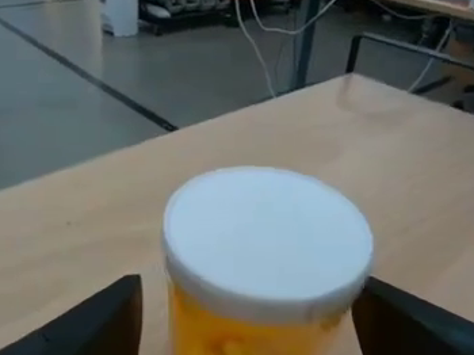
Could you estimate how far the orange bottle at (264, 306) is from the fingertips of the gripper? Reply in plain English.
The straight-line distance between the gripper tips and the orange bottle at (264, 306) is 3.0 cm.
